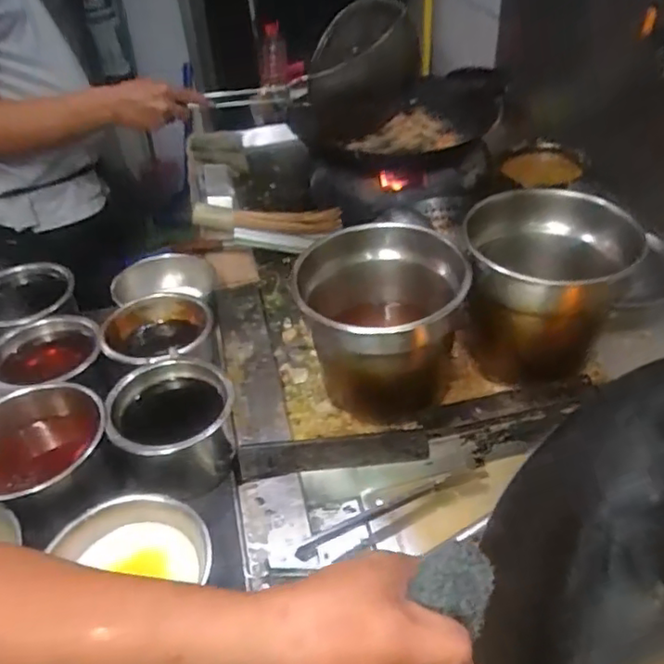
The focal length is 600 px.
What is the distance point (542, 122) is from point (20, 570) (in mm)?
1782

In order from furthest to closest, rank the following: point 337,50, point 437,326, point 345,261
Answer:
1. point 337,50
2. point 345,261
3. point 437,326

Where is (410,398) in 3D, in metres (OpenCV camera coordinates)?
(0.108, 0.092, 0.831)

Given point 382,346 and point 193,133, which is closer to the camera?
point 382,346

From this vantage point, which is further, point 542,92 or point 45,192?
point 542,92

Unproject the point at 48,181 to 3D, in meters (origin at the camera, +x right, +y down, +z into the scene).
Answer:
(-0.540, -0.287, 1.145)

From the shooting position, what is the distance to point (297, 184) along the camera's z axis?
4.653 ft

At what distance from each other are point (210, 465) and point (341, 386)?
20.3cm

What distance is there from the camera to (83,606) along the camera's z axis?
29.7 centimetres

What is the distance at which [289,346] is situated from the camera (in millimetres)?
1026

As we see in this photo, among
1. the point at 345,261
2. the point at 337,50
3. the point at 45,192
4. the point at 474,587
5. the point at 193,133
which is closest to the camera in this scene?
the point at 474,587

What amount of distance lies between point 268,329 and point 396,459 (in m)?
0.35

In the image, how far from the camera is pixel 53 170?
3.694ft

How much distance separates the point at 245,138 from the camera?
5.591 ft

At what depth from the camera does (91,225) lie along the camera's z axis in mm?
1229

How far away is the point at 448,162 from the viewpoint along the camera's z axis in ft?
4.18

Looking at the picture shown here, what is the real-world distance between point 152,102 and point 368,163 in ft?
1.52

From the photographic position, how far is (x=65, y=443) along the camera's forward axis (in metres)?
0.85

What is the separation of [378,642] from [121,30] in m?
2.71

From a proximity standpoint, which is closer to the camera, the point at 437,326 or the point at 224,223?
the point at 437,326

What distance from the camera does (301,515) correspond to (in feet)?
2.48

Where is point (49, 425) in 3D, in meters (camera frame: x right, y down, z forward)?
(-0.385, 0.127, 0.819)

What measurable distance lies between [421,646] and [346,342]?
18.98 inches
